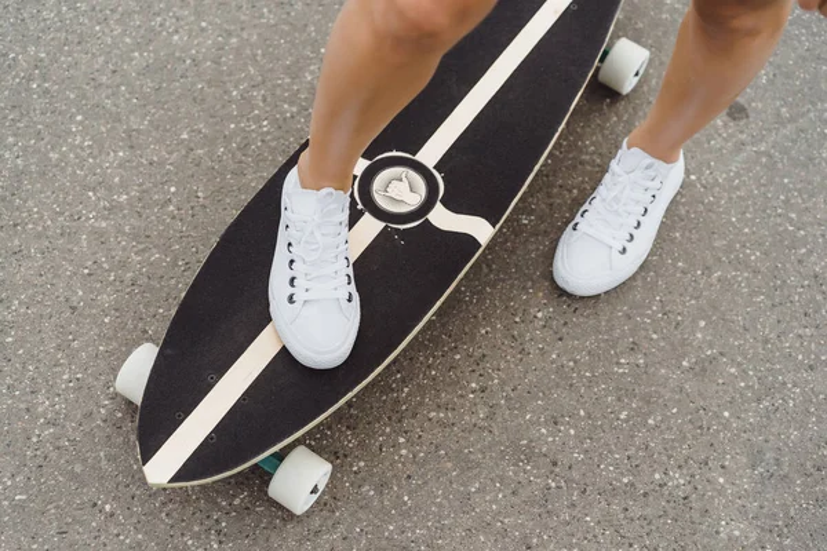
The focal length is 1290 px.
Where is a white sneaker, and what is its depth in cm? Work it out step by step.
Pixel: (313, 276)
Endpoints: (295, 168), (319, 368)
Size in the image = sqrt((319 - 295)^2 + (368 - 168)^2) = 201 px
Actual size: about 21.1 cm
Distance from the camera = focal length * actual size / size in the image = 1290 * 21.1 / 201 = 135.4 cm
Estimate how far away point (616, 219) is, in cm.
150.3
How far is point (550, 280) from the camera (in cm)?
154.5
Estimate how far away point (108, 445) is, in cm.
142.6
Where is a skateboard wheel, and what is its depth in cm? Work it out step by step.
Pixel: (299, 480)
Endpoints: (283, 504), (316, 455)
Size in the image = sqrt((316 - 283)^2 + (504 - 455)^2) = 59 px
Actual size: about 6.3 cm
Distance from the camera = focal length * actual size / size in the image = 1290 * 6.3 / 59 = 137.7 cm
